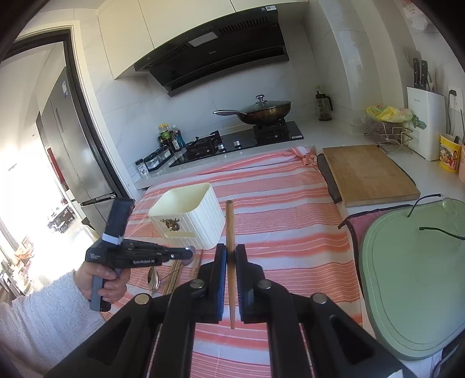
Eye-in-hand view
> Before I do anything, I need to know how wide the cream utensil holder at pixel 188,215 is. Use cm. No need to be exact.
approx. 17 centimeters
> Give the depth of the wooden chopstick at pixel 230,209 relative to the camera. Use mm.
approx. 130 millimeters
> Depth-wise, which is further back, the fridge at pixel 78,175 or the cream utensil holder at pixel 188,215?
the fridge
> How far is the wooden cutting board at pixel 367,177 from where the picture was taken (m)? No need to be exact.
approx. 0.34 meters
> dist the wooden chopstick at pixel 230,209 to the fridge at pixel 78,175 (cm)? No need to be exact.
approx. 156 centimeters
